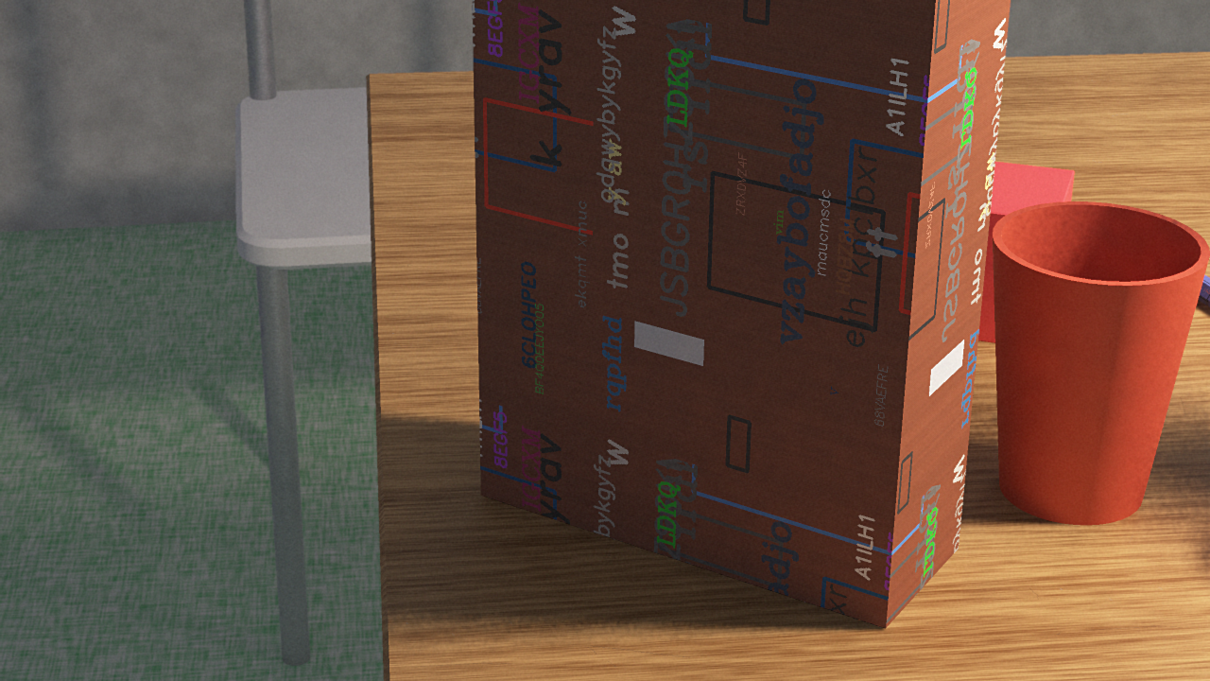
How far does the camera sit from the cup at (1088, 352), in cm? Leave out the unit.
71
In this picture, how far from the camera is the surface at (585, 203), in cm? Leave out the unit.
69
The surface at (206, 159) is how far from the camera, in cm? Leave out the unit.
312
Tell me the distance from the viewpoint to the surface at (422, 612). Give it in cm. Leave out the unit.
69
